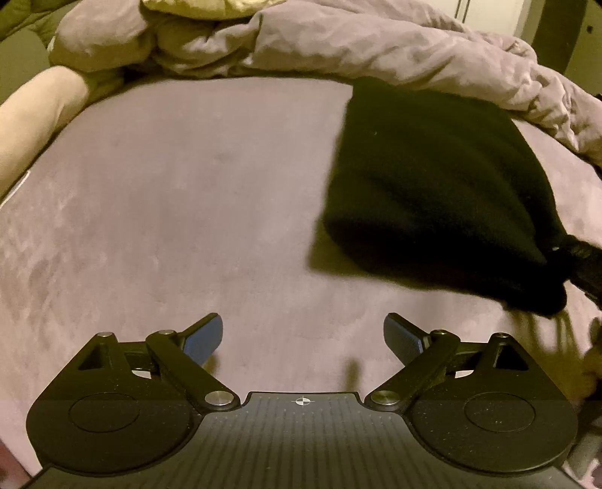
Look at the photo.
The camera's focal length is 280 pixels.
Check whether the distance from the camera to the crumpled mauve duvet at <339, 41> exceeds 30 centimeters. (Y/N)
Y

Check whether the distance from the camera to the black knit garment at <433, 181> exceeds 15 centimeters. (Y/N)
Y

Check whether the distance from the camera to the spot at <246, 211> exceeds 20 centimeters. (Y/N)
Y

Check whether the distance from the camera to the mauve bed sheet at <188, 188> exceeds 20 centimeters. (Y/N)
Y

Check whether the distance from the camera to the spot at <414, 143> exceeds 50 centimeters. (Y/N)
N

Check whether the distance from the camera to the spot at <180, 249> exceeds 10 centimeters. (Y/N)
Y

